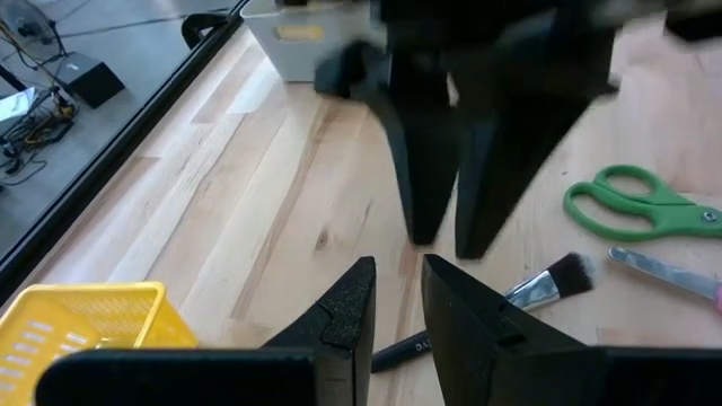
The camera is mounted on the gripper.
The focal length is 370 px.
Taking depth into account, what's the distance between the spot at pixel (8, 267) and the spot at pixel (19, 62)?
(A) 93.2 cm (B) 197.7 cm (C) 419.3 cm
C
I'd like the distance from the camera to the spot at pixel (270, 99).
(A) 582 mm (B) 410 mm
B
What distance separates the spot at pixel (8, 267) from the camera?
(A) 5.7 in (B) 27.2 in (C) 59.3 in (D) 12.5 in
D
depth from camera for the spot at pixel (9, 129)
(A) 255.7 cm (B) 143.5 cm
A
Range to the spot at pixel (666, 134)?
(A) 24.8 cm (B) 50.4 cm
A
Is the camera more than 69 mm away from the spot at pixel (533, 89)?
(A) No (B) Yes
B
